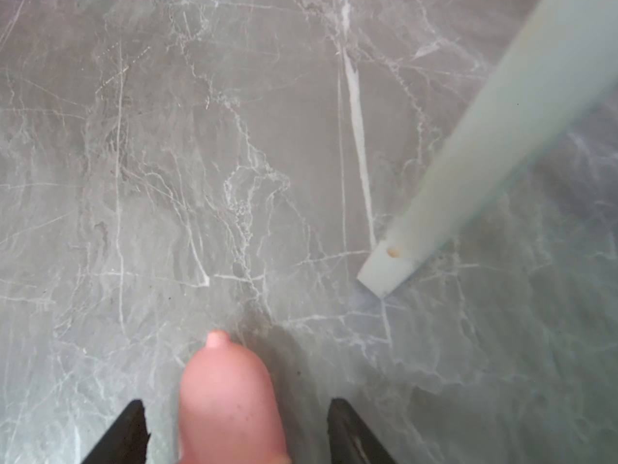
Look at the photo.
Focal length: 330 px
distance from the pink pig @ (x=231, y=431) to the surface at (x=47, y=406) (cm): 7.7
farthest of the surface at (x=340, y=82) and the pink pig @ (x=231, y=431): surface at (x=340, y=82)
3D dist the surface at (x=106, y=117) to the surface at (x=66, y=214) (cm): 5.3
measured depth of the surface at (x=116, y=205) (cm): 13.3
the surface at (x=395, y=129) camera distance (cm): 16.0
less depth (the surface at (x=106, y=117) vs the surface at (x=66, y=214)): surface at (x=66, y=214)
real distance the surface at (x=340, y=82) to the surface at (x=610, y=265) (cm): 12.3
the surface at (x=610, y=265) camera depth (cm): 14.3
